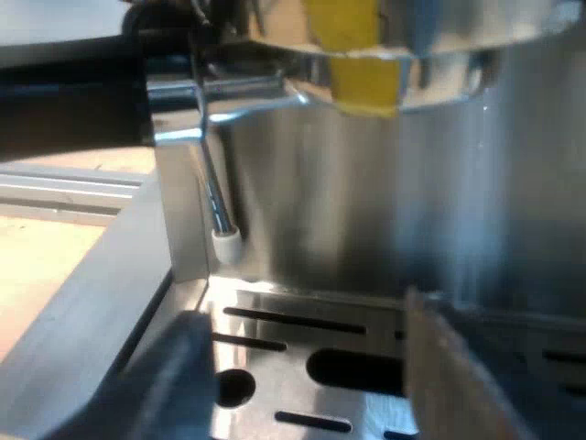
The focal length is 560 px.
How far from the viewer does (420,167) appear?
0.223 metres

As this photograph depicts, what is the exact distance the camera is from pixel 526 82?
200 millimetres

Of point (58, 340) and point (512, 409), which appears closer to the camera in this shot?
point (512, 409)

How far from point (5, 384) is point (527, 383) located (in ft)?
0.756

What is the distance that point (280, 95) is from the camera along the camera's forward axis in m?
0.139

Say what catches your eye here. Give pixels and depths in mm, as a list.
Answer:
- slotted drip tray (302,330): 249 mm

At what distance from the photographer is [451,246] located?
0.240 metres

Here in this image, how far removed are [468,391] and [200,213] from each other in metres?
0.189

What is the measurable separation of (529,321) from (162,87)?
19.1cm

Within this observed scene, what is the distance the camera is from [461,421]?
0.092 meters

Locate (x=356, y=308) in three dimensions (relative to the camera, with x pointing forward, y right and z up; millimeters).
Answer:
(257, 25, -36)

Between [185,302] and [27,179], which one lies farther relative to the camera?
[27,179]

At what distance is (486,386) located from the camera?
8.2 cm

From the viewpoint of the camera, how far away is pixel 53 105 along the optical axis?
12.8 cm

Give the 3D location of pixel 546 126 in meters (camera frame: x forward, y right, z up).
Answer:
(0.207, 0.090, 0.038)

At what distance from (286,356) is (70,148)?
0.441ft

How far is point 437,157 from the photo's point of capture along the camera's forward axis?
219mm

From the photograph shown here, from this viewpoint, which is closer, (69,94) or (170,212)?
(69,94)
